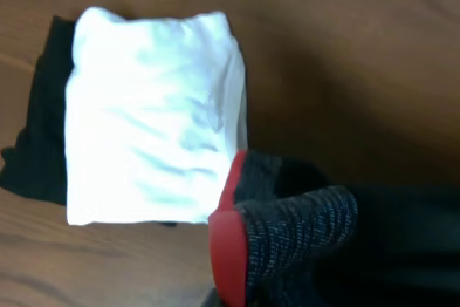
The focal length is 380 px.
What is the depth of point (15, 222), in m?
0.420
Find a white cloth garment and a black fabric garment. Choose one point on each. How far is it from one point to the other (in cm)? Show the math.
White cloth garment: at (157, 111), depth ~ 38.0 cm
Black fabric garment: at (32, 177), depth ~ 37.6 cm
Offset across the image ~ 14.0 cm
Depth offset = 38.0 - 37.6 = 0.4 cm
Straight-line distance = sqrt(offset across the image**2 + depth offset**2) = sqrt(14.0**2 + 0.4**2) = 14.0 cm
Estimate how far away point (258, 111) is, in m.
0.467
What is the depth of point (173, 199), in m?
0.376
